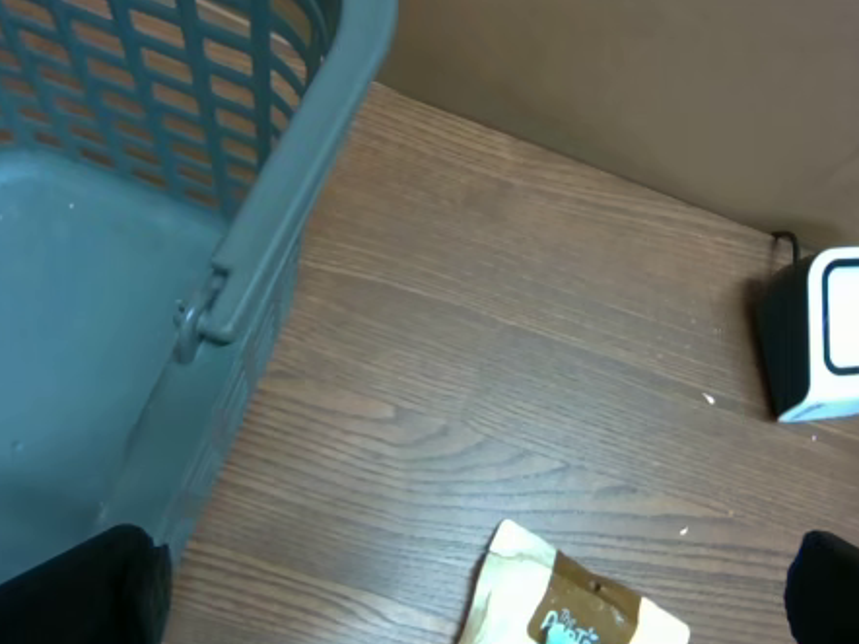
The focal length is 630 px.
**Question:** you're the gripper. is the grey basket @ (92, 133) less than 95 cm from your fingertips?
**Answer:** Yes

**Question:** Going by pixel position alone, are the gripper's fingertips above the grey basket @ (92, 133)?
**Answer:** No

